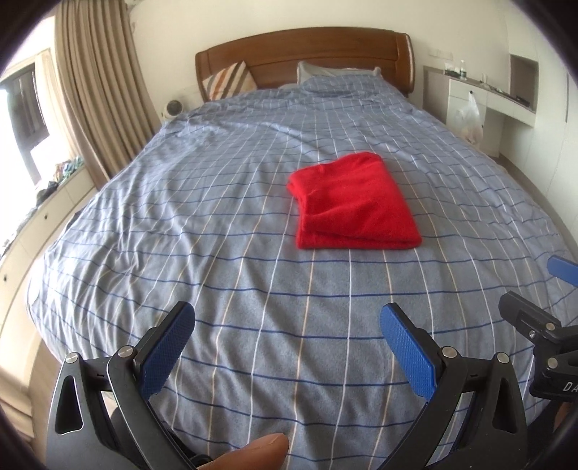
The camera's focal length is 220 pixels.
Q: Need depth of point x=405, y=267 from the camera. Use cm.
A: 25.5 cm.
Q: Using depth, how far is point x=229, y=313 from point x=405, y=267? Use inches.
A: 8.9 in.
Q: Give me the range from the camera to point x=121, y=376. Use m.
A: 0.049 m.
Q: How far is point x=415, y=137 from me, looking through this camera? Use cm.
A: 57.9 cm.
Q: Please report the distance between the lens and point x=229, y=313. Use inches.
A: 9.9 in.
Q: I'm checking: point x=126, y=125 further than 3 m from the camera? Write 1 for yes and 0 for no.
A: 0
